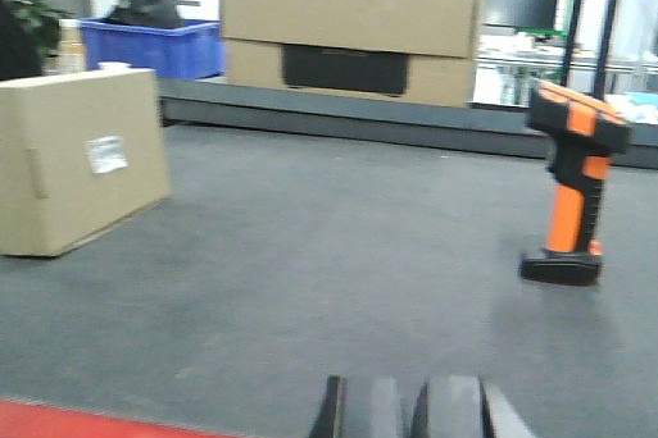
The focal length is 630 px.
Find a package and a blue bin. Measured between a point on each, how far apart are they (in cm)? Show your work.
Package: pixel (84, 165), depth ≈ 61.8 cm
Blue bin: pixel (186, 53), depth ≈ 200.9 cm
Offset in the image plane ≈ 68.1 cm
Depth offset = 200.9 - 61.8 = 139.1 cm
Total distance = sqrt(offset in the image plane^2 + depth offset^2) = sqrt(68.1^2 + 139.1^2) = 154.9 cm
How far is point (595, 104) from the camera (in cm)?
55.7
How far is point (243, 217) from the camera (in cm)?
73.3
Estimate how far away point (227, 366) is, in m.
0.430
